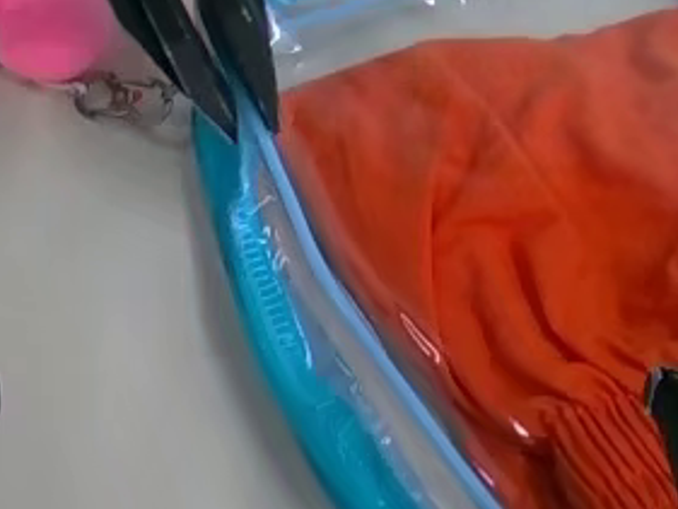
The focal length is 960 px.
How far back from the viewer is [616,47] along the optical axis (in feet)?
0.975

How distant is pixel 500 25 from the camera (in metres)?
0.329

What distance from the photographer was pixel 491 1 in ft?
1.102

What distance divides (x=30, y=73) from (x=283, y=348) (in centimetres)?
12.4

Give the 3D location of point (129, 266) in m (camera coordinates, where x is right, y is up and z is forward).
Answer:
(-0.057, -0.003, 0.254)

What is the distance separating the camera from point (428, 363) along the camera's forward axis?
0.227 meters

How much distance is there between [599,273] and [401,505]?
81 mm

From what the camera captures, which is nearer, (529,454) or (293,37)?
(529,454)

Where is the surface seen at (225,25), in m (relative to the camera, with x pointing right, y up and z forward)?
(-0.029, 0.059, 0.247)

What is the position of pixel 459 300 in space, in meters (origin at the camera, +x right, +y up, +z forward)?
(0.029, -0.011, 0.235)

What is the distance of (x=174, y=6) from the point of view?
9.60 inches

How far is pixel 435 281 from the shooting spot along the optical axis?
0.237m

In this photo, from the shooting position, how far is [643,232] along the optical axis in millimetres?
255

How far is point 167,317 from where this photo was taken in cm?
24.4

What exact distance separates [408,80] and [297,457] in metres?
0.114

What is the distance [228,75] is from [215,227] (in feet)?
0.134

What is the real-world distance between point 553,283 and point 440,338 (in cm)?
3.3

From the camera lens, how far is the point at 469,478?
0.702 feet

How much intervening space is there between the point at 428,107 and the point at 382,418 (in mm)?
93
